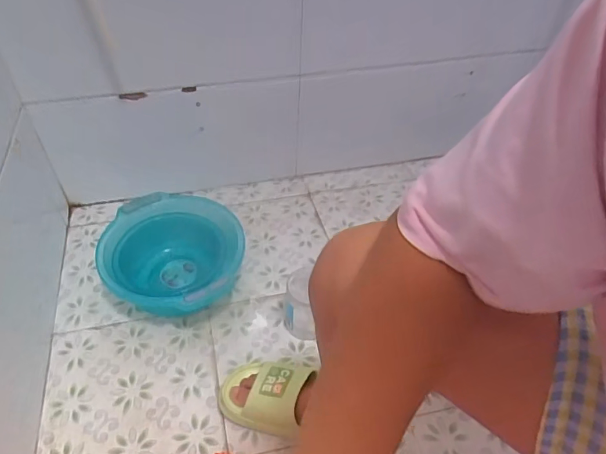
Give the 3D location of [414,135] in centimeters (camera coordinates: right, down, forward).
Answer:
(30.7, -25.3, 126.1)

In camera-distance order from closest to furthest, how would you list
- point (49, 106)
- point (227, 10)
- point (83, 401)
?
point (227, 10) → point (83, 401) → point (49, 106)

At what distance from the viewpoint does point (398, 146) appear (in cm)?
128.6

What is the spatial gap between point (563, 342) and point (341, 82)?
0.84 m

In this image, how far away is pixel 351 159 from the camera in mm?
1294

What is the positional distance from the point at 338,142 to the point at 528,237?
1046mm

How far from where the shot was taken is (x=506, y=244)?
25.5cm

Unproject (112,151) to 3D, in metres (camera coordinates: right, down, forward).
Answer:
(-0.512, -0.204, 1.174)

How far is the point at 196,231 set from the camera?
1013 millimetres

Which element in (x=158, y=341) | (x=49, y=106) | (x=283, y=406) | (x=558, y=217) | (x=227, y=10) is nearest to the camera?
(x=558, y=217)

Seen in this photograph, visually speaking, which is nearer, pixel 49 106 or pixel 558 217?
pixel 558 217

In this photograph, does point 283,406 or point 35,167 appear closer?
point 283,406

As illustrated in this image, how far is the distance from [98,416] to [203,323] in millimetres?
250

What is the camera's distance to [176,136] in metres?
1.14

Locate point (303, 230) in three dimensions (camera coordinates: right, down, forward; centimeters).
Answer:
(-0.1, 0.8, 110.6)

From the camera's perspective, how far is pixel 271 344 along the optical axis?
86.6 centimetres

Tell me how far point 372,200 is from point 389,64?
1.101ft

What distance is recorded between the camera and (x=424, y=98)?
1.17 meters

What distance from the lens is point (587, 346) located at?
1.174ft

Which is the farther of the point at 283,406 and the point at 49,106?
the point at 49,106

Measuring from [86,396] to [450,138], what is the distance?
1.09m

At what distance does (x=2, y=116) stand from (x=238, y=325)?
683 millimetres

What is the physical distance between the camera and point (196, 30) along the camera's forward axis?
0.72m
